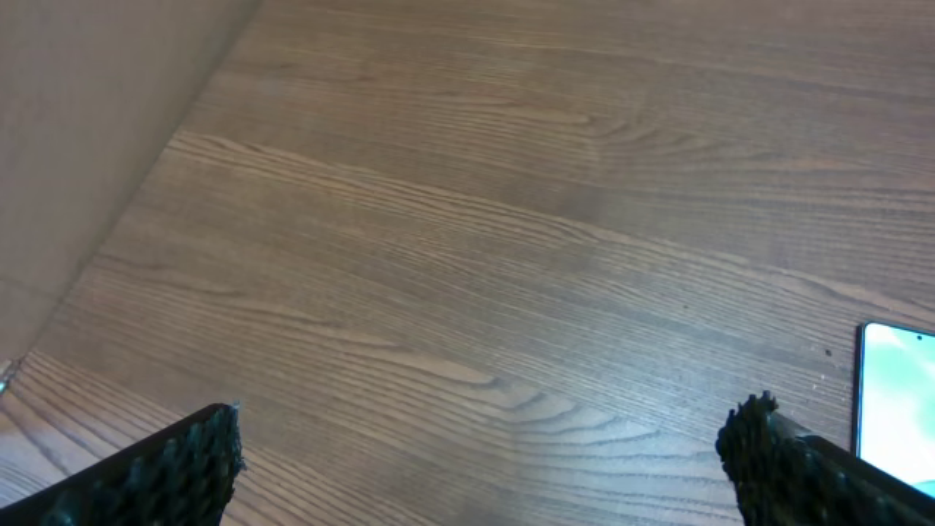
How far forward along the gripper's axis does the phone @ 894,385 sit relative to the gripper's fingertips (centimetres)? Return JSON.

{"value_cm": 20.7}

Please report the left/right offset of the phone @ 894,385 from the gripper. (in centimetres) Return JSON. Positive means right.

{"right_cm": 32.0}

